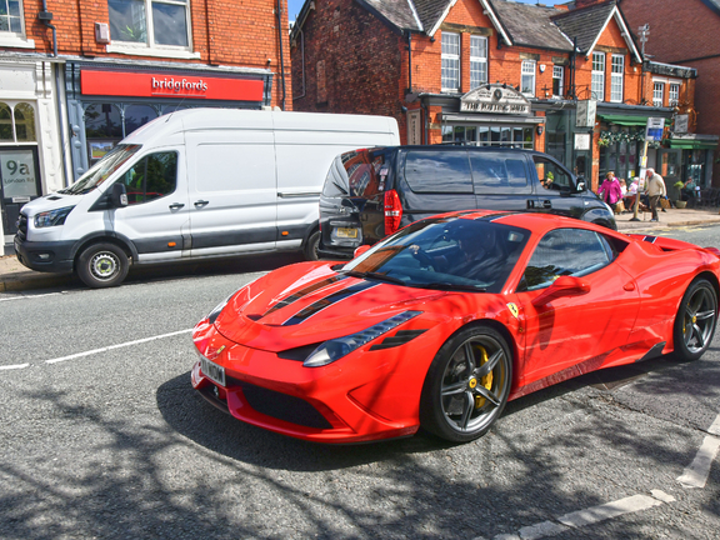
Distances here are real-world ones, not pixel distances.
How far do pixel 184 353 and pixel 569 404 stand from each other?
3.20 meters

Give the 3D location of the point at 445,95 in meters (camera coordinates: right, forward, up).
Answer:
(3.03, 21.74, 6.16)

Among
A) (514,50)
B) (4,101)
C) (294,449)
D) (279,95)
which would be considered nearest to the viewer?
(294,449)

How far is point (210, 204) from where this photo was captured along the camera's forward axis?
10.1 meters

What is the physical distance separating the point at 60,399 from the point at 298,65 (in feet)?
87.5

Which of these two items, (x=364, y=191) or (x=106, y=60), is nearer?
(x=364, y=191)

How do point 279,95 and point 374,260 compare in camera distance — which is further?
point 279,95

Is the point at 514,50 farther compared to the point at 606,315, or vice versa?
the point at 514,50

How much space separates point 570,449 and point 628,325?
1335 mm

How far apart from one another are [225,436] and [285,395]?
2.27ft

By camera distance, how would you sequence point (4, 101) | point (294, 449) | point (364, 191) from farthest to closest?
point (4, 101), point (364, 191), point (294, 449)

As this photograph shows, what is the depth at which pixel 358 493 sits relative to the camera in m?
3.07

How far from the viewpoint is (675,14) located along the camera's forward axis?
3282 centimetres

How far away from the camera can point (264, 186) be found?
413 inches

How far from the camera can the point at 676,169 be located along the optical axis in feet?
104

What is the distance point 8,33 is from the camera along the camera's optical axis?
13122 millimetres

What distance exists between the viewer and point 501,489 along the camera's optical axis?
3127 mm

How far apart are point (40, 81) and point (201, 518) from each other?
13.2 m

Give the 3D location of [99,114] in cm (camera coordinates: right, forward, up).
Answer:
(-593, 1418, 355)

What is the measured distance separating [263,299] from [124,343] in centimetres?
237

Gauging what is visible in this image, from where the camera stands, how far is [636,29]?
115 feet

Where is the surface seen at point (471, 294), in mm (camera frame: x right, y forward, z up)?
(686, 3768, -149)

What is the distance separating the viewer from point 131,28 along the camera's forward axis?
1466cm
